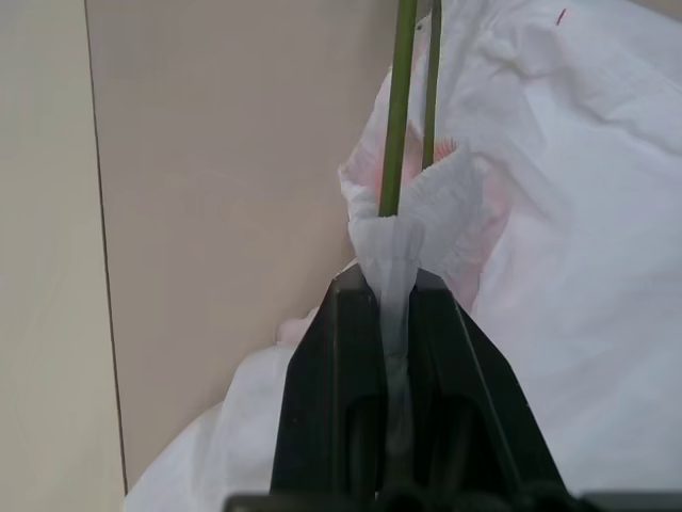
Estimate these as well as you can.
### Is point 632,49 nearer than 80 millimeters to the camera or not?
nope

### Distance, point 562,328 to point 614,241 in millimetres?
approx. 47 millimeters

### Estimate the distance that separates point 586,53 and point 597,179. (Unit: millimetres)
approx. 63 millimeters

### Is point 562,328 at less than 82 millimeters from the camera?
nope

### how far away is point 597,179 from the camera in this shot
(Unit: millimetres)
approx. 200 millimeters

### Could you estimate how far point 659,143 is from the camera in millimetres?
approx. 194 millimeters

